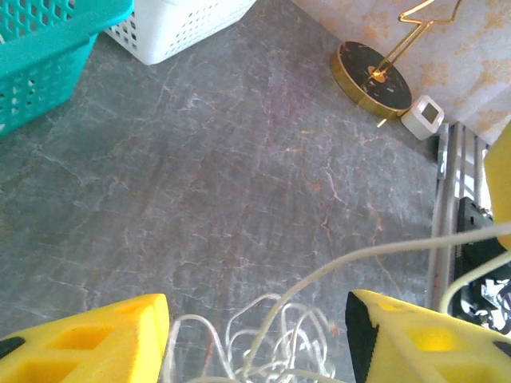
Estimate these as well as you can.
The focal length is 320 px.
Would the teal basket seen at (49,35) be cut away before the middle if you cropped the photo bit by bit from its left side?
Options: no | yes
yes
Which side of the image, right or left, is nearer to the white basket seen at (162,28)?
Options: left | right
left
